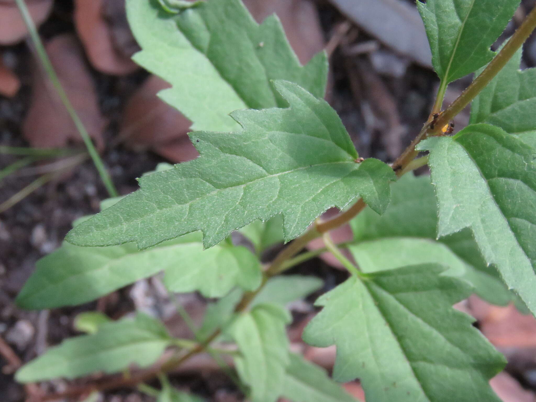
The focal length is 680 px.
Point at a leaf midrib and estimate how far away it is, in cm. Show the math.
Pixel: (211, 192)
Edge pixels: (81, 224), (353, 162)
Span in the image = √((353 - 81)² + (224 - 162)²) = 279 px
True span ≈ 4.1 cm
Depth = focal length × true span / span in the image = 680 × 4.1 / 279 = 10.0 cm
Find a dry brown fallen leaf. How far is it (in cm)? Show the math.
Pixel: (49, 103)
Edge pixels: (58, 146), (70, 34)
Span in the image = √((70 - 58)² + (146 - 34)²) = 113 px
True span ≈ 2.9 cm
Depth = focal length × true span / span in the image = 680 × 2.9 / 113 = 17.5 cm
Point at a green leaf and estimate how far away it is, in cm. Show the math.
Pixel: (249, 178)
Edge pixels: (66, 237), (383, 162)
Span in the image = √((383 - 66)² + (237 - 162)²) = 326 px
True span ≈ 4.9 cm
Depth = focal length × true span / span in the image = 680 × 4.9 / 326 = 10.2 cm
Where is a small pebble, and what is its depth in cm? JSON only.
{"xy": [21, 334], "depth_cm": 16.3}
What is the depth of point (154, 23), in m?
0.121
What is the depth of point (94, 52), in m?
0.173
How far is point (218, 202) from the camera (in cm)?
10.0
